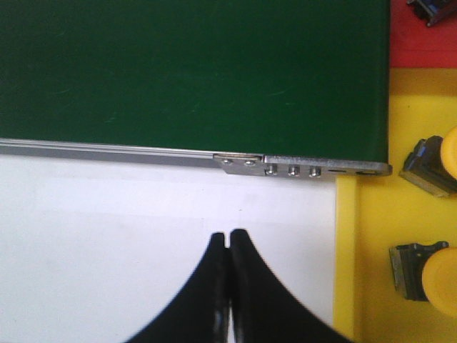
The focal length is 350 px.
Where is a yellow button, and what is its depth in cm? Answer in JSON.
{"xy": [440, 268], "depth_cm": 20.0}
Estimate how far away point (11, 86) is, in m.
0.26
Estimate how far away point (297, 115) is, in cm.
23.1
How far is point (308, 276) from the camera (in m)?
0.28
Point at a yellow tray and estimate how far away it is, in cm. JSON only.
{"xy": [384, 212], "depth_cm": 27.6}
